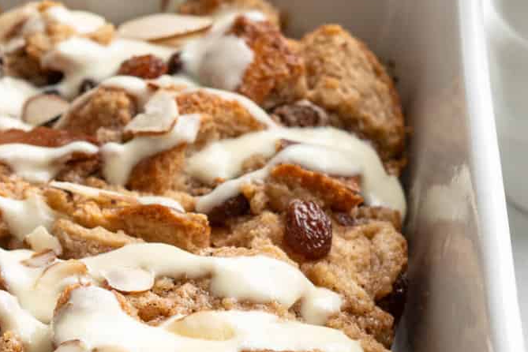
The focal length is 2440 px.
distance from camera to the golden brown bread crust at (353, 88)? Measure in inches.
Around 22.4 inches.
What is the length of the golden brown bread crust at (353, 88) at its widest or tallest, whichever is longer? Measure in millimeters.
Around 36 millimeters.
